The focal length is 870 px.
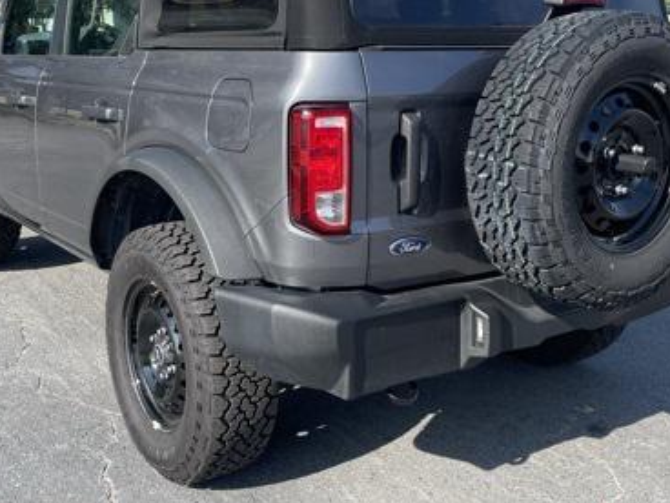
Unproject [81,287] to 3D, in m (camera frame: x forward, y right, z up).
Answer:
(5.13, -1.50, -0.21)

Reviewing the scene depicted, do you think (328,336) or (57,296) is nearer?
(328,336)

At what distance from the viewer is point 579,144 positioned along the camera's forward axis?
2553mm

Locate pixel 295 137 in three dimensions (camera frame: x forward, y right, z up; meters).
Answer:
(2.43, -0.11, 0.32)

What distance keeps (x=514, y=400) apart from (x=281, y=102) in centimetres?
187

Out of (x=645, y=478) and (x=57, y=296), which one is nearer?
(x=645, y=478)

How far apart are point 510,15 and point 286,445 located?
1751 millimetres

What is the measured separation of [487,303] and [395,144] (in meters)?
0.55

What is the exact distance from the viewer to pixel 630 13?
8.42 feet

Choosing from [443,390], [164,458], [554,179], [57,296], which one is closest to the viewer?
[554,179]

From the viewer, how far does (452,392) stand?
3.75 m

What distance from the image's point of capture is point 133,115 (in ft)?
10.3

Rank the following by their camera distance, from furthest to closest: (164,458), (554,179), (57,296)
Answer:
(57,296) > (164,458) > (554,179)

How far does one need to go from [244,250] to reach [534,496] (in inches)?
50.7

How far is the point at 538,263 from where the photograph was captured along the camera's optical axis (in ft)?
8.08

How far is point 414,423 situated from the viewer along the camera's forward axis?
11.4ft

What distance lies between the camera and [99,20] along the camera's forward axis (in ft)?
11.9

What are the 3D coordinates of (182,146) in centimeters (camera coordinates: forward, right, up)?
(284, -50, 35)

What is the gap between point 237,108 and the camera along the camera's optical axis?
2.60m

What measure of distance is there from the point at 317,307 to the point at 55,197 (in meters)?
1.92

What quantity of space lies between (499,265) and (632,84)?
27.2 inches

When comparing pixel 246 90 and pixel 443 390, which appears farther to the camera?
pixel 443 390

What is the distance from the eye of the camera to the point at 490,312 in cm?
260
